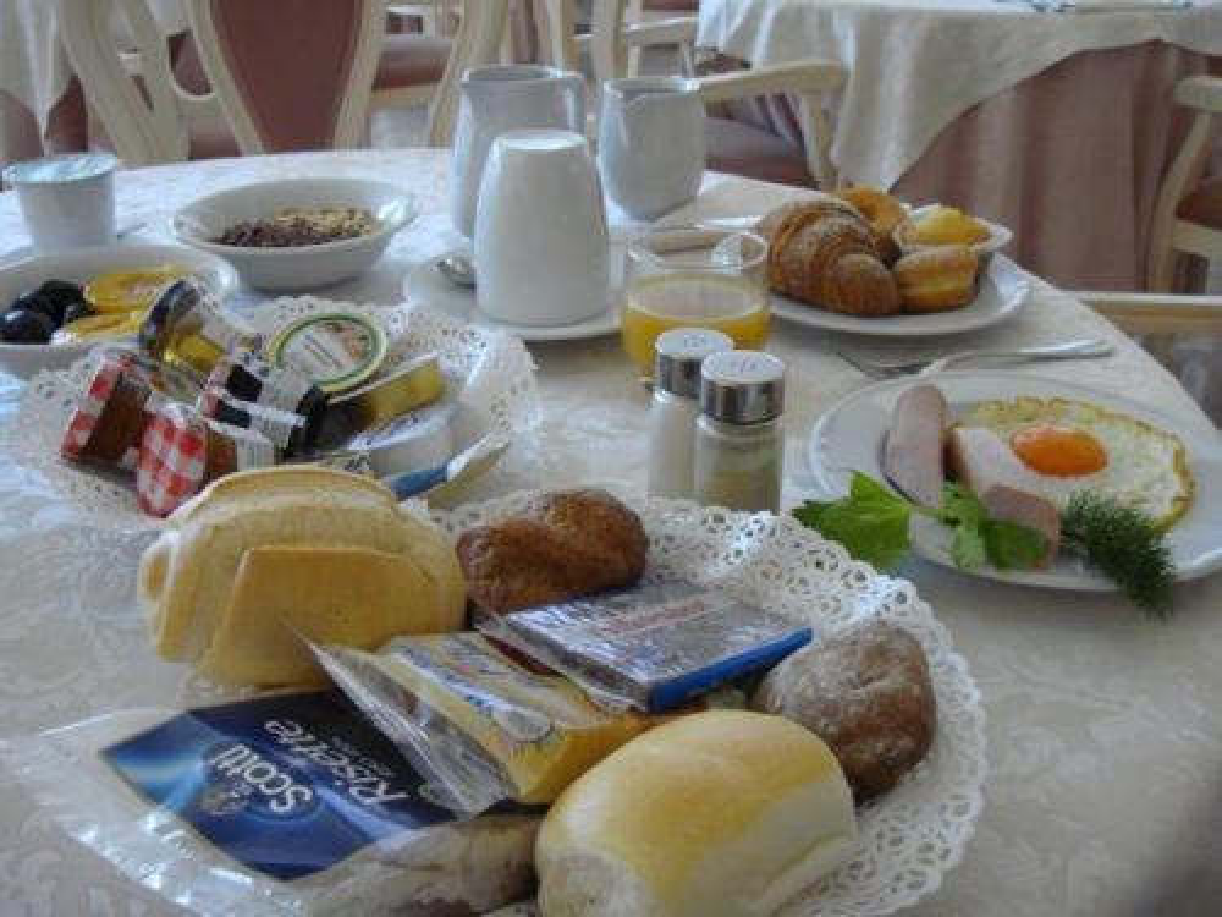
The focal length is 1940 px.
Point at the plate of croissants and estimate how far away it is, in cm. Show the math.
Position in the image: (888, 265)
Opposite edges: (768, 253), (1030, 287)
Size in pixels = √((1030 − 768)² + (287 − 253)²) = 264 px
True size ≈ 14.2 cm
Distance = focal length × true size / size in pixels = 1940 × 14.2 / 264 = 104.3 cm
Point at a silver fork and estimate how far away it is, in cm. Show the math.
Position in the image: (978, 355)
Opposite edges: (837, 355), (1113, 348)
Size in pixels = √((1113 − 837)² + (355 − 348)²) = 276 px
True size ≈ 14.2 cm
Distance = focal length × true size / size in pixels = 1940 × 14.2 / 276 = 99.8 cm
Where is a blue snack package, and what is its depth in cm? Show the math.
Position in the image: (279, 781)
Opposite edges: (101, 754), (450, 815)
Size in pixels = √((450 − 101)² + (815 − 754)²) = 354 px
True size ≈ 10.5 cm
Distance = focal length × true size / size in pixels = 1940 × 10.5 / 354 = 57.5 cm
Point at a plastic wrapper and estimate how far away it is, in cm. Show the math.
Position in the image: (480, 717)
Opposite edges: (318, 659), (607, 754)
Size in pixels = √((607 − 318)² + (754 − 659)²) = 304 px
True size ≈ 9.2 cm
Distance = focal length × true size / size in pixels = 1940 × 9.2 / 304 = 58.7 cm
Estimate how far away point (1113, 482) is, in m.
0.830
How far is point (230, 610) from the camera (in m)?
0.641
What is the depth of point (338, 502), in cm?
68.1
